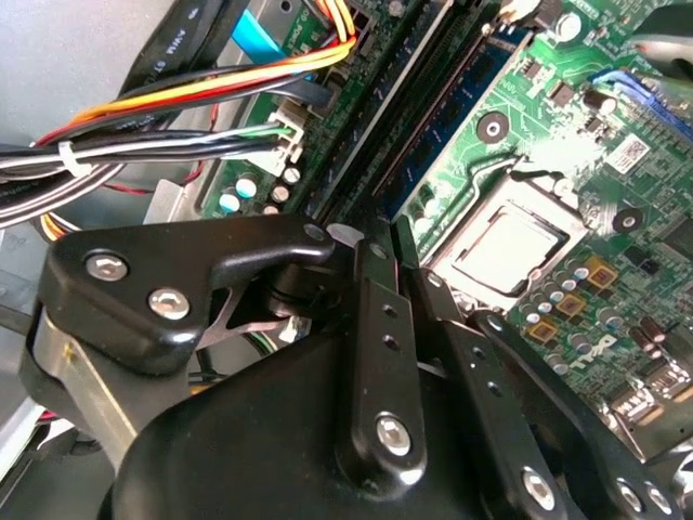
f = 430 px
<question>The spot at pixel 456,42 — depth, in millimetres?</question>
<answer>139 mm.</answer>
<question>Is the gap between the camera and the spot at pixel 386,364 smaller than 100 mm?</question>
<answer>Yes.</answer>
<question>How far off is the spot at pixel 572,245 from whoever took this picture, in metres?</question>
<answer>0.181 m.</answer>
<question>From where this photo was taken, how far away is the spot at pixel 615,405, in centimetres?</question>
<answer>23.5 cm.</answer>
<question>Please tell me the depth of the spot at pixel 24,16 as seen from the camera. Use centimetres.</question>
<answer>15.4 cm.</answer>
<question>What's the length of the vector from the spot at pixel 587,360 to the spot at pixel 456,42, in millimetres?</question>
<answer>175 mm.</answer>
